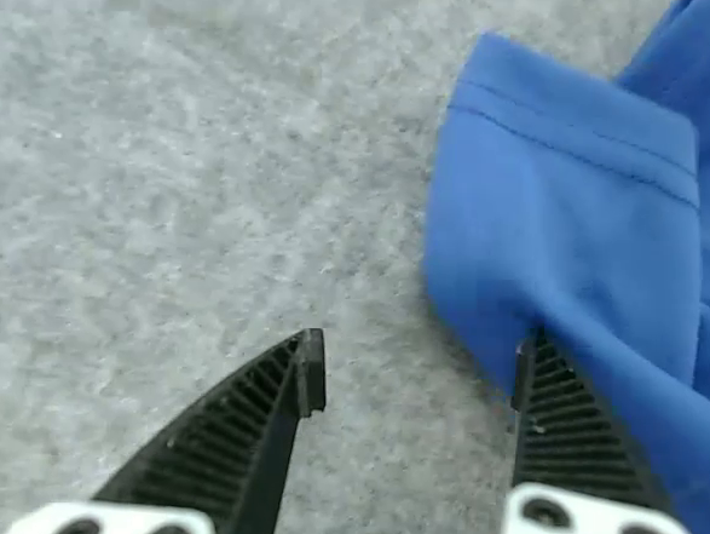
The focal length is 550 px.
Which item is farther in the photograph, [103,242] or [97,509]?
[103,242]

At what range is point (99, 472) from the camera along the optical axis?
0.158 m

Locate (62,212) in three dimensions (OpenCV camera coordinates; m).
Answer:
(-0.079, -0.015, 0.148)

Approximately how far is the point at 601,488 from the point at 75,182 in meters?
0.140

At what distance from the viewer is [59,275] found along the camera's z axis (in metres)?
0.150

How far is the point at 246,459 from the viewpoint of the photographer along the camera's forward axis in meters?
0.090

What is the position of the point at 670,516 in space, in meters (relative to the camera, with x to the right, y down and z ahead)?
(0.043, 0.034, 0.076)

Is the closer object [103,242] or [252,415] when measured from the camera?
[252,415]

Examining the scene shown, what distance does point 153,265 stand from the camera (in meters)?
0.152

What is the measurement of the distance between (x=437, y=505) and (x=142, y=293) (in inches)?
4.23

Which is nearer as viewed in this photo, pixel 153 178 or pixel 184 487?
pixel 184 487

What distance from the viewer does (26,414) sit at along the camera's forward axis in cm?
15.4

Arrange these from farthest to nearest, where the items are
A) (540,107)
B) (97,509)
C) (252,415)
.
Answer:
(540,107)
(252,415)
(97,509)

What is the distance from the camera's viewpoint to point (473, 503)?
171mm

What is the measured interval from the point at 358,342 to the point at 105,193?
0.081 meters

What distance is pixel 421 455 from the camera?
167mm

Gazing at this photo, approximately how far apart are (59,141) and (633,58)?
159 millimetres

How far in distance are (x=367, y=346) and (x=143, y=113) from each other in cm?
8.9

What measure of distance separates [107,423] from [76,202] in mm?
62

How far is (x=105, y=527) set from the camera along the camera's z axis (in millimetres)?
71

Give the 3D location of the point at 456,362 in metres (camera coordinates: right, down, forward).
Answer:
(0.030, 0.028, 0.164)

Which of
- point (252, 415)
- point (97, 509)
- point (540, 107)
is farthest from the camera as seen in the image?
point (540, 107)

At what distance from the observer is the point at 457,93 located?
145mm
